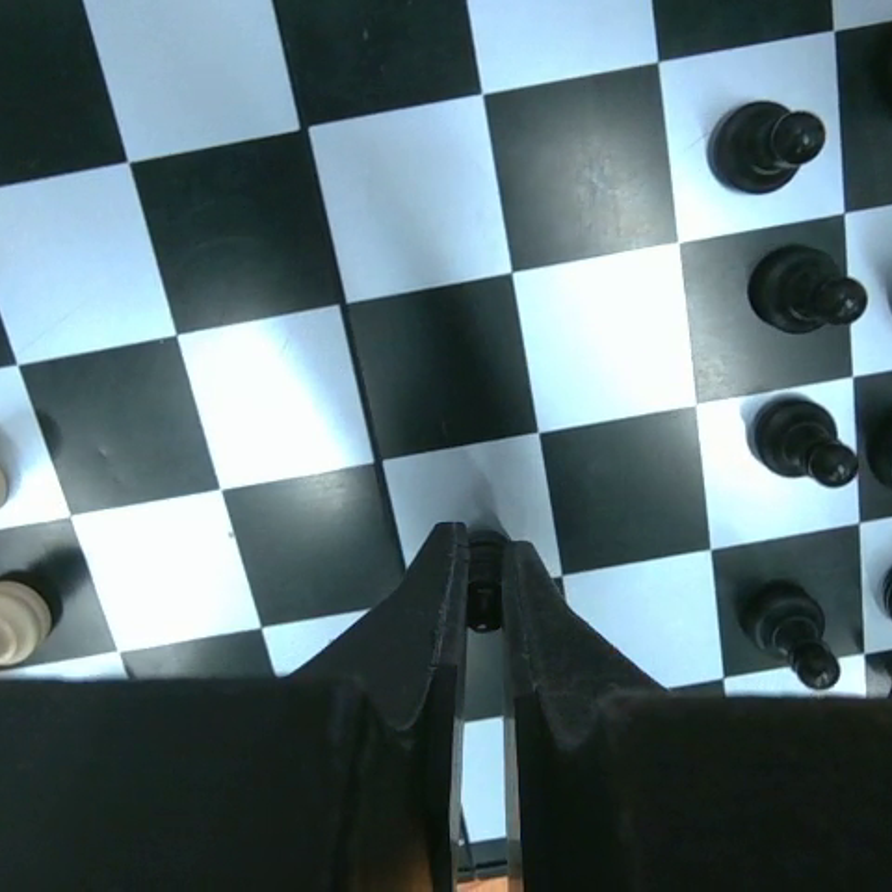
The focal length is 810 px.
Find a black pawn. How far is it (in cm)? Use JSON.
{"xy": [807, 296], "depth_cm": 13.9}
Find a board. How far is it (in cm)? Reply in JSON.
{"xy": [329, 246], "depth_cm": 14.8}
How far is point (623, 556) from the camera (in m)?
0.167
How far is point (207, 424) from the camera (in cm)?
15.7
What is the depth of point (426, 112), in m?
0.142
